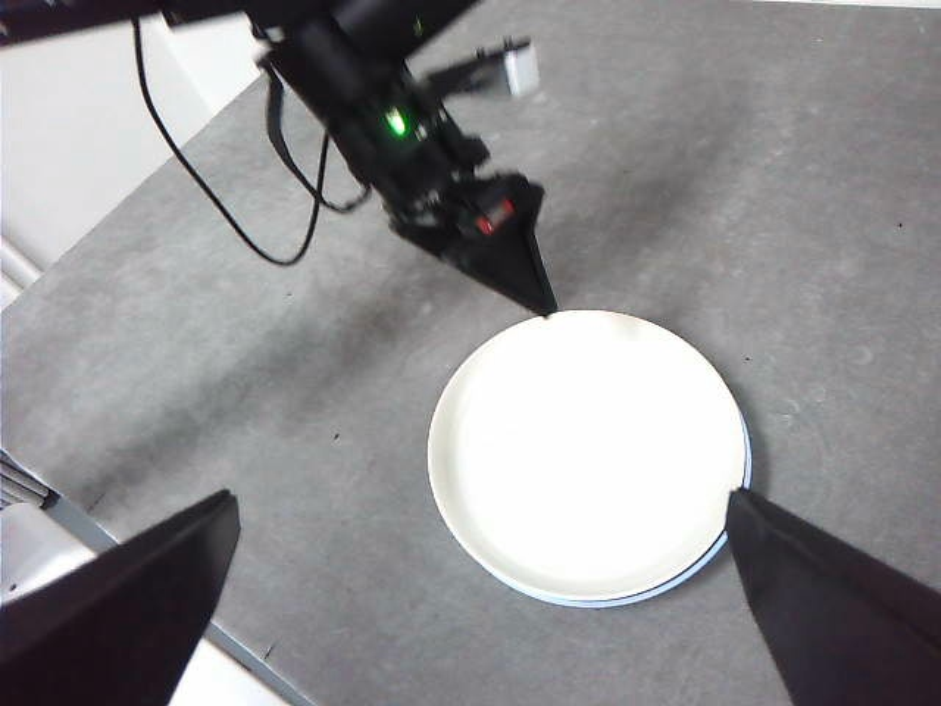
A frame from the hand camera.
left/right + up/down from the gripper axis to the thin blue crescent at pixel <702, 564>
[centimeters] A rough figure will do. right 13 centimeters, then down 18 centimeters
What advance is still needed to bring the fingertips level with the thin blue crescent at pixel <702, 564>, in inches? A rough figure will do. 8 inches
